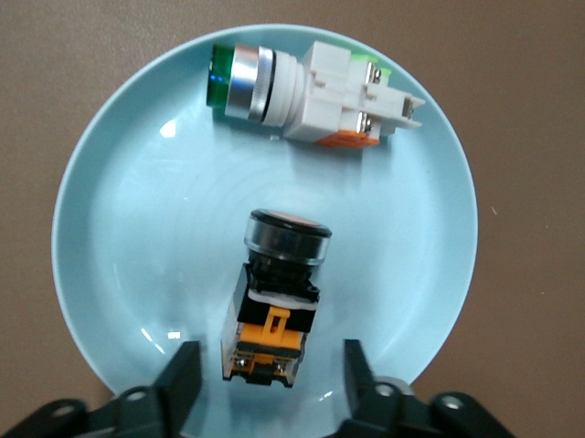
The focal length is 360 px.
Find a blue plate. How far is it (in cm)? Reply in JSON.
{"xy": [165, 180], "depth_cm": 15.1}
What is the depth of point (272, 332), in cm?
13.8
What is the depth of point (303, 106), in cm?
12.9
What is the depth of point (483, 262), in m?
0.20
